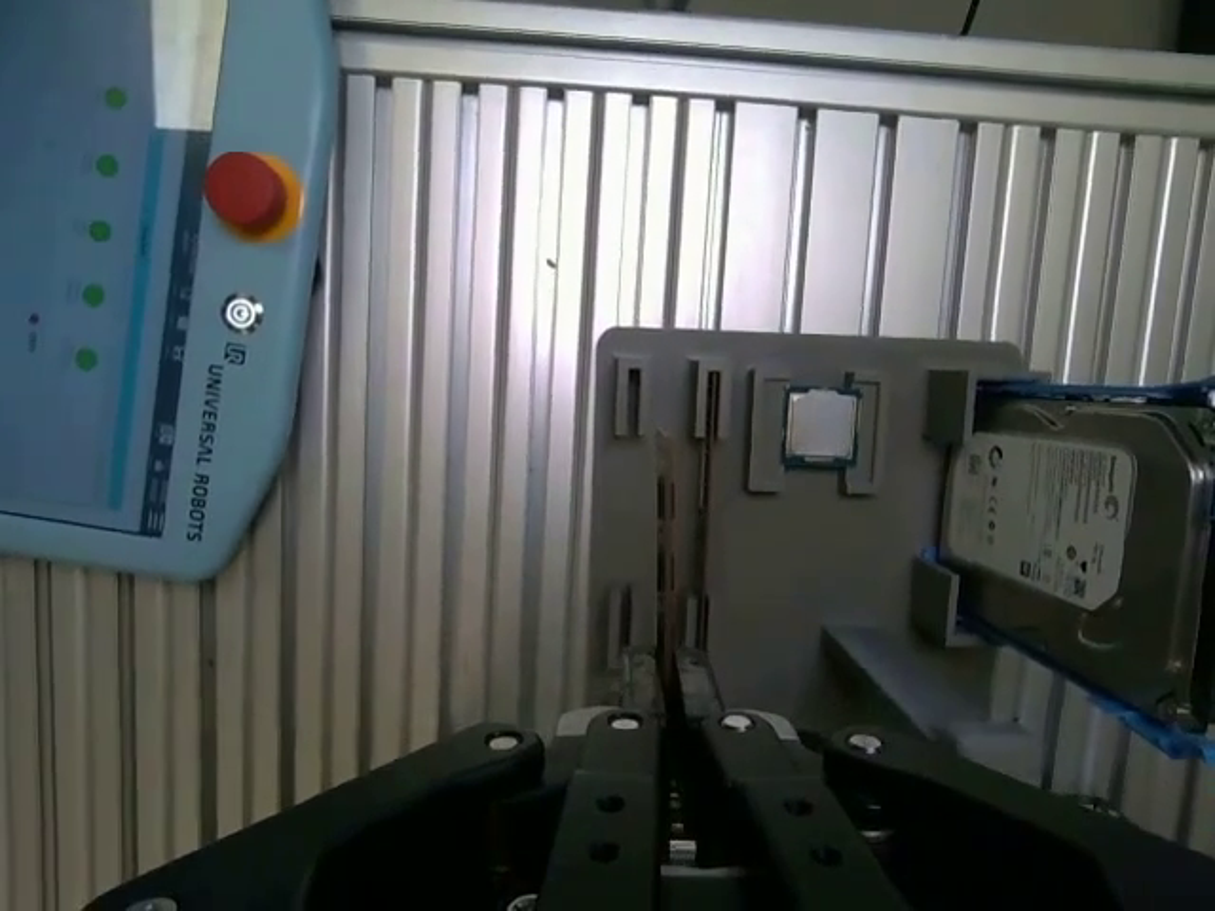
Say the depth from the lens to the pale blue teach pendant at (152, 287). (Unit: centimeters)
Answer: The pale blue teach pendant at (152, 287) sits about 32.1 cm away.
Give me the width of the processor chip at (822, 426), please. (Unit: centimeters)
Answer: 3.3 cm wide.
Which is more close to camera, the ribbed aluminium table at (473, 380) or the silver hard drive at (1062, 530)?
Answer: The silver hard drive, I think.
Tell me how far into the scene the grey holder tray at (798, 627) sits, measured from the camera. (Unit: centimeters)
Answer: Looks like 37.0 cm.
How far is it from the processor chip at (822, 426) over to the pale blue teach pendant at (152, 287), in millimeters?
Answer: Roughly 304 mm.
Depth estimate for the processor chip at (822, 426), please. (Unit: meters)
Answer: Somewhere near 0.349 m.
